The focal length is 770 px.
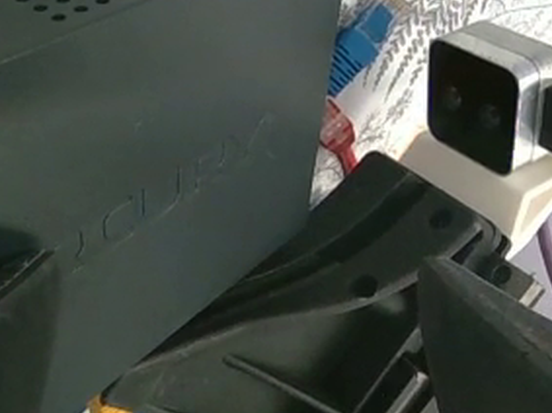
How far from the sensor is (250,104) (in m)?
0.185

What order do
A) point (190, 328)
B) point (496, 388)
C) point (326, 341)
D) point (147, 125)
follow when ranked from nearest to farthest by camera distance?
point (496, 388)
point (147, 125)
point (190, 328)
point (326, 341)

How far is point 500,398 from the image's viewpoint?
4.08 inches

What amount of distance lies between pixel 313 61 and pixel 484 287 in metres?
0.096

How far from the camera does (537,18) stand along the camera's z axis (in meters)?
0.468

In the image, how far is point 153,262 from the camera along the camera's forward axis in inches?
7.26

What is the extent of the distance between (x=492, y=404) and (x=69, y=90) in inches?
3.34

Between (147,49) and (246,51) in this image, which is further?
(246,51)

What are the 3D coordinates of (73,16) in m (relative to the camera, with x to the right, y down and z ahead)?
(-0.035, -0.033, 0.130)

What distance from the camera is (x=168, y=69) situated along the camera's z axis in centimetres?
15.2

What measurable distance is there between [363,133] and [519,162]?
0.284 ft

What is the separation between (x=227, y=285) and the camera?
0.742 feet

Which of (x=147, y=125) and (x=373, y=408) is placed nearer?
(x=147, y=125)

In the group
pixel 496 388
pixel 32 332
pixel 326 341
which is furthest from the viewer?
pixel 326 341

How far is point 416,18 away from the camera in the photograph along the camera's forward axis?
0.312m

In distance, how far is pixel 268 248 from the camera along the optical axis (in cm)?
23.8

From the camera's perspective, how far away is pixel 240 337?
0.222 meters

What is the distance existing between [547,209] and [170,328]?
0.138 metres

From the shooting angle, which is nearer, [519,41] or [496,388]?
[496,388]

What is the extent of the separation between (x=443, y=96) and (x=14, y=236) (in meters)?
0.177

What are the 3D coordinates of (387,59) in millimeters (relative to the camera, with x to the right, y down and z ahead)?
(45, -59, 309)

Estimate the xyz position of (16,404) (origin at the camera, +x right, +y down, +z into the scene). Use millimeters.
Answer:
(-42, 32, 123)

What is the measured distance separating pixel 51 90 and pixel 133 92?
0.022 m
